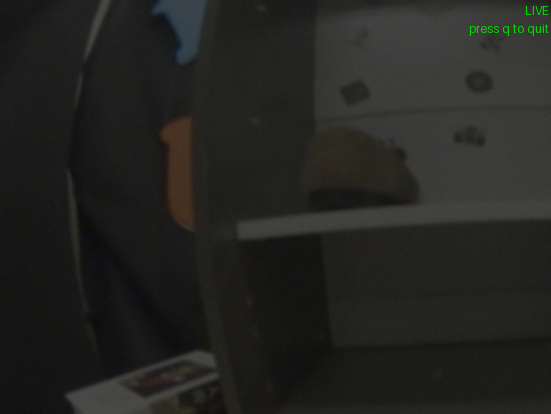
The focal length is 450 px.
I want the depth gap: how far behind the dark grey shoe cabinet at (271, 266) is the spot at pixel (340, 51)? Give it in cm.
9.0 cm
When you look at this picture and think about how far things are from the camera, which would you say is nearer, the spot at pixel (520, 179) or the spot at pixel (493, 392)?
The spot at pixel (493, 392)
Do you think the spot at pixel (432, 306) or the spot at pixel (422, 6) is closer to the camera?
The spot at pixel (432, 306)
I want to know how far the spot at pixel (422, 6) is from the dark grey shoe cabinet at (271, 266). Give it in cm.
22.5 cm
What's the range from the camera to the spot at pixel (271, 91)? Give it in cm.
22.8 cm
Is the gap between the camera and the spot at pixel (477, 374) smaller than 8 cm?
No
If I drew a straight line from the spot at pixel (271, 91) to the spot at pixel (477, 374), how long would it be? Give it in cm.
18.7 cm
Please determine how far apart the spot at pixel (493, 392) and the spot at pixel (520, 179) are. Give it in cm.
15.0 cm
